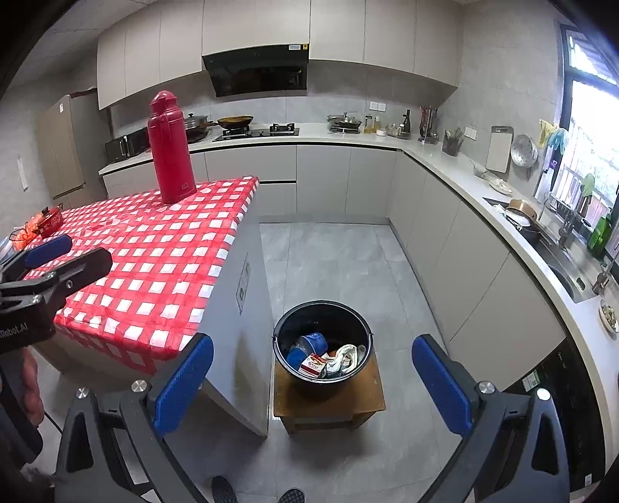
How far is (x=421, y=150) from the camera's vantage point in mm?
1607

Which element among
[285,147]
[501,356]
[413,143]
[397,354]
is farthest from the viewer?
[413,143]

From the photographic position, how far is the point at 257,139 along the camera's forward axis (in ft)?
5.41

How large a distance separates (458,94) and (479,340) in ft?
6.71

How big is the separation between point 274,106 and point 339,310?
2129 millimetres

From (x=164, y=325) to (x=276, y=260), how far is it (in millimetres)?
1461

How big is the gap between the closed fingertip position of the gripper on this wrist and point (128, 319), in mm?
398

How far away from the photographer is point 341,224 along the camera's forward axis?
2.20 m

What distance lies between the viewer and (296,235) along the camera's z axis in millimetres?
2038

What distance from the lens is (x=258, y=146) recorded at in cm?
167.0

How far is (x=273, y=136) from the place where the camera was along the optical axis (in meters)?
1.68

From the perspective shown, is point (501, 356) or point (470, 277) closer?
point (501, 356)

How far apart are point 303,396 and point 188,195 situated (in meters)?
0.75

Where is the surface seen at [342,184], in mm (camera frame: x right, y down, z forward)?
(258, -699, 1927)

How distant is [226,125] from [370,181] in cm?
135.4

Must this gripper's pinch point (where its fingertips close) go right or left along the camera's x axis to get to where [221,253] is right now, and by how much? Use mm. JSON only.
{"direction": "left", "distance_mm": 194}

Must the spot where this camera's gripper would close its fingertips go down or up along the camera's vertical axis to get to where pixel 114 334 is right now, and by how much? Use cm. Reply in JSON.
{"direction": "down", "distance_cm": 8.4}

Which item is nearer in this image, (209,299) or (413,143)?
(209,299)

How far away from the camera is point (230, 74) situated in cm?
151.4

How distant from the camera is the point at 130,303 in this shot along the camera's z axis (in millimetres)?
359

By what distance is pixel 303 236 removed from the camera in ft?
6.70

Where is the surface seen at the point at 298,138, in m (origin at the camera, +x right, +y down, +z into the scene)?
(-0.101, -0.999, 1.659)

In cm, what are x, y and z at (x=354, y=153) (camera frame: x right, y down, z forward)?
(34.1, -90.7, 173.8)

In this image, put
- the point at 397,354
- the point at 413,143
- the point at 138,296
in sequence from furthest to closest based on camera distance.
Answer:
the point at 413,143
the point at 397,354
the point at 138,296

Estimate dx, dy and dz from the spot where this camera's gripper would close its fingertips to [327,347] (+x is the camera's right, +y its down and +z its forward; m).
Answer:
(0.044, 0.200, 0.537)

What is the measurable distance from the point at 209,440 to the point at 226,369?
74.2 centimetres

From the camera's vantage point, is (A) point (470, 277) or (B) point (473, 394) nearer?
(B) point (473, 394)
